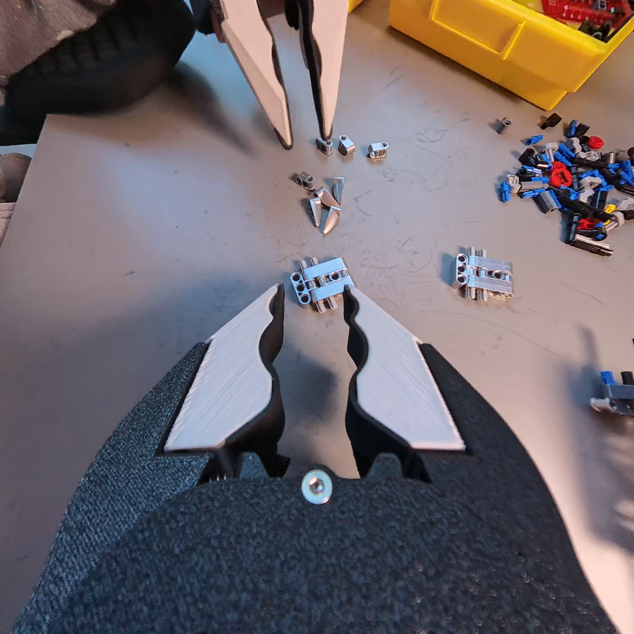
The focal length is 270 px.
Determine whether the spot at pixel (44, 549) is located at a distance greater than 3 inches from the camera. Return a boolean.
True
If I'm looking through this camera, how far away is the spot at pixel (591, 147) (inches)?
That's 8.9 inches.
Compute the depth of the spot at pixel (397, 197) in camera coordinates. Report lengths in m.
It's 0.206 meters away.
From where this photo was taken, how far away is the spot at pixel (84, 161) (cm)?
It's roughly 21.0 centimeters from the lens.
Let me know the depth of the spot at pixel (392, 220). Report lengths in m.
Roughly 0.199 meters.
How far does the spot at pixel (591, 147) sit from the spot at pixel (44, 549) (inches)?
About 18.0 inches.
